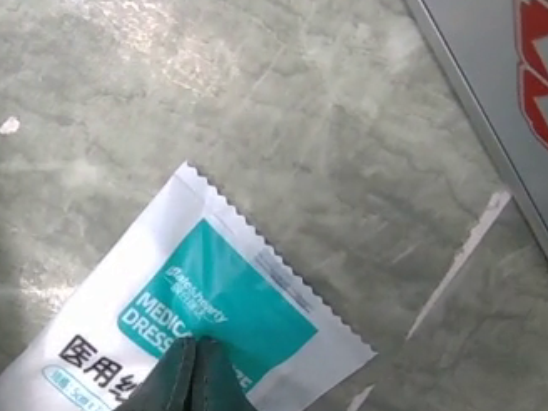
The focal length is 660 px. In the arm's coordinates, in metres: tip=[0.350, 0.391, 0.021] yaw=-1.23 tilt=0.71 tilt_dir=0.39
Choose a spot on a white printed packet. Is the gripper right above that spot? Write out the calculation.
White printed packet: at (192, 271)
Spot straight below the gripper: (199, 350)
Error right in the image ~ -0.002 m
Error up in the image ~ 0.019 m
Image right, in the arm's axes = (cos(yaw), sin(yaw)) = (cos(-1.23), sin(-1.23)) = (0.334, -0.942)
Image up, in the arm's axes = (-sin(yaw), cos(yaw)) = (0.942, 0.334)
Move = error right * image right + error up * image up = -0.002 * (0.334, -0.942) + 0.019 * (0.942, 0.334) = (0.017, 0.008) m
New position = tip + move = (0.350, 0.391) + (0.017, 0.008) = (0.367, 0.399) m
Distance to move = sqrt(0.017**2 + 0.008**2) = 0.019 m
Lined up (within 0.02 m)? 0.019 < 0.02, so yes
